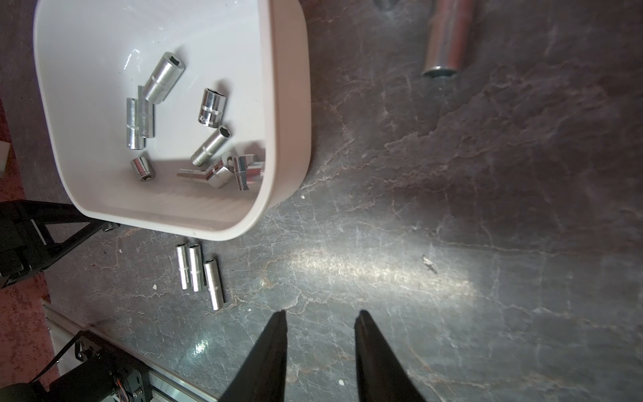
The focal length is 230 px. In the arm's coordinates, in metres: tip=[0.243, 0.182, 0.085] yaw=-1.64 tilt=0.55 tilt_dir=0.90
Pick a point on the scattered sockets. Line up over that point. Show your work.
Scattered sockets: pixel (163, 76)
Going straight down, the gripper lands at: (367, 256)
Offset right in the image ≈ -0.195 m
Offset up in the image ≈ 0.135 m
Image right, in the arm's axes = (cos(yaw), sin(yaw)) = (cos(-1.64), sin(-1.64)) = (-0.069, -0.998)
Image up, in the arm's axes = (-sin(yaw), cos(yaw)) = (0.998, -0.069)
Move = offset right * image right + offset up * image up = -0.195 * (-0.069, -0.998) + 0.135 * (0.998, -0.069) = (0.148, 0.185) m
New position = tip + move = (0.243, 0.182) + (0.148, 0.185) = (0.391, 0.367) m
Distance to move = sqrt(0.148^2 + 0.185^2) = 0.237 m
Lined up before the move (within 0.02 m)? 0.237 >= 0.02, so no
